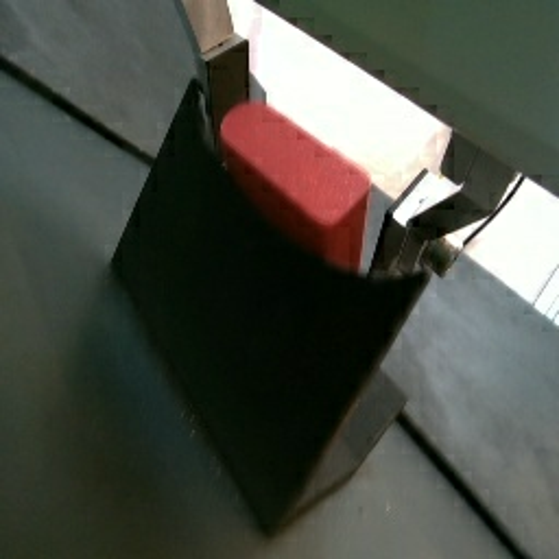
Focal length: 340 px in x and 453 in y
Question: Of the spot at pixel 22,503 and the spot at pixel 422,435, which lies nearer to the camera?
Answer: spot at pixel 22,503

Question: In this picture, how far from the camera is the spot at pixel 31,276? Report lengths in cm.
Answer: 11.7

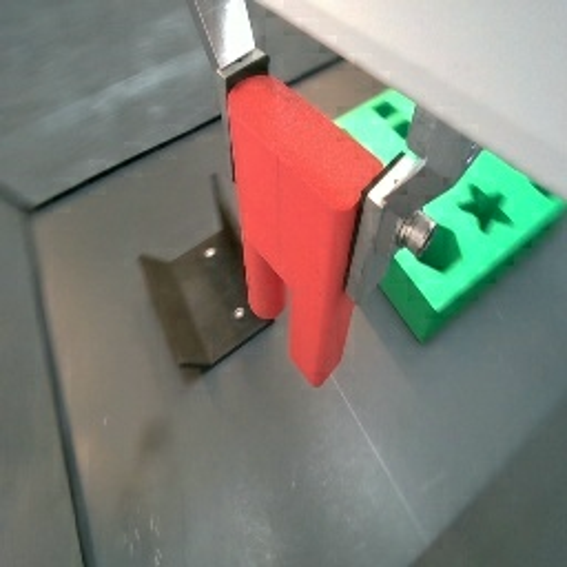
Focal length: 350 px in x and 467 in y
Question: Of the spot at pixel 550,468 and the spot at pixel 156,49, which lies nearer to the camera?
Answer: spot at pixel 550,468

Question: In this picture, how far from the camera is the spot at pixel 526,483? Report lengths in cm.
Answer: 28.0

